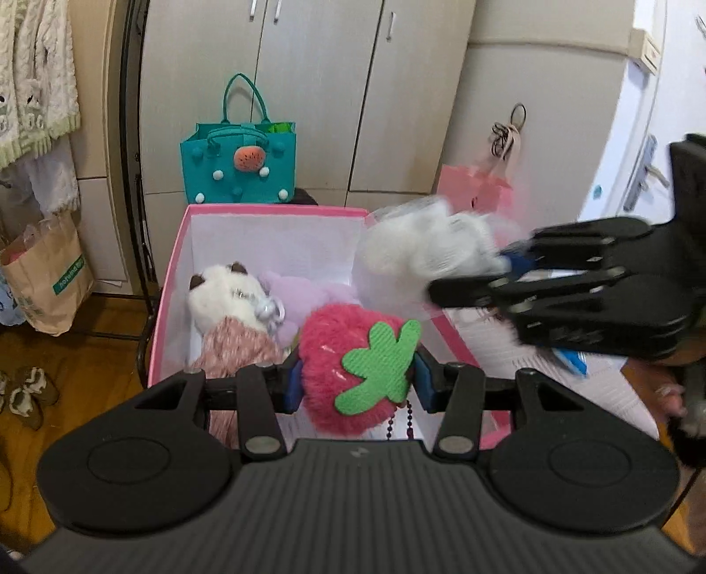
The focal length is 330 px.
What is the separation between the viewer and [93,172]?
845 mm

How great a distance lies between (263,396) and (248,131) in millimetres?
765

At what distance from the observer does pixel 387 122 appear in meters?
1.035

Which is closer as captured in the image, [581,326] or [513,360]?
[581,326]

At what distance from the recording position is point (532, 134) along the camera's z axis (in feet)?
2.498

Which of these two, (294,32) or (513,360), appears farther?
(294,32)

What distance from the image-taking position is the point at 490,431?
0.181m

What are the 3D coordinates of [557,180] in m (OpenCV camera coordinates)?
(0.506, -0.232, 0.692)

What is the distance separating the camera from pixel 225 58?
2.429 feet

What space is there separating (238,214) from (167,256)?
903mm

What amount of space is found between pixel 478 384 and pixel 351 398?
0.049 m

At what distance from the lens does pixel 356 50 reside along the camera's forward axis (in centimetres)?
85.2

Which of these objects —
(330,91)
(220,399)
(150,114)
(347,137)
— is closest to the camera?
(220,399)

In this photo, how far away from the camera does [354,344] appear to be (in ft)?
0.428

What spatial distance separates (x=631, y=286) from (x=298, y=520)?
16.5 centimetres

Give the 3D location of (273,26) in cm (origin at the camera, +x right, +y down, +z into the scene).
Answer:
(-23.6, -70.8, 73.1)

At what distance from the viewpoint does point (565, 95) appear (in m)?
0.626

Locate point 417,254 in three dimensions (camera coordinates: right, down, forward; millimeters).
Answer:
(32, -10, 171)

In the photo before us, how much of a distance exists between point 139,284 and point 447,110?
4.646 ft

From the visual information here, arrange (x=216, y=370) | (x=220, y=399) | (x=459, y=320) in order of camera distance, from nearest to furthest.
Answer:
(x=220, y=399)
(x=216, y=370)
(x=459, y=320)

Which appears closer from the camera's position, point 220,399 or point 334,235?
point 220,399

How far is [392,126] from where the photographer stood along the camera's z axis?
41.34 inches

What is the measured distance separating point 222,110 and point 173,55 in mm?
242
